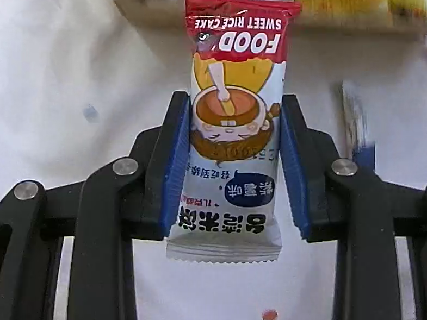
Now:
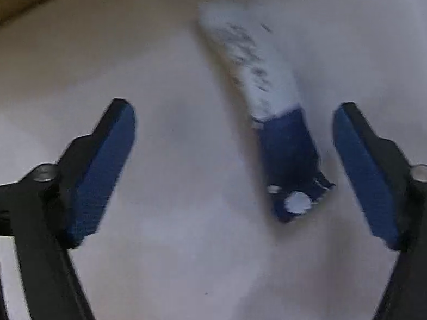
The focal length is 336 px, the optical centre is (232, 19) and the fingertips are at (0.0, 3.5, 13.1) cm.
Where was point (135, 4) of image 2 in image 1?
[307, 63]
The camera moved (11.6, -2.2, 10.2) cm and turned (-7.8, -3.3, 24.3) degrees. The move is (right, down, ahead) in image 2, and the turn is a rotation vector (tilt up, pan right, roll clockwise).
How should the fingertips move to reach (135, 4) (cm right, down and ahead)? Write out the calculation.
Same point in image 1: (307, 63)
Lens distortion: small
Corrected for the turn = (307, 63) rotated by (7.8, 3.3, -24.3) degrees = (329, -21)
Disparity in x = 329 - 135 = 194 px
Pixels from centre = 329 - 232 = 97 px
Depth = (focal length * move right - pixels from centre * move ahead) / disparity = (336 * 11.6 - 97 * 10.2) / 194 = (3897.6 - 989.4) / 194 = 2908.2 / 194 = 15.0 cm
Right of the camera ~ -4.5 cm
Down from the camera ~ -0.7 cm
Offset = (right, down, depth) - fingertips = (-4.5, -0.7, 15.0) - (0.0, 3.5, 13.1) = (-4.5, -4.2, 1.9) cm
Between the fingers? no
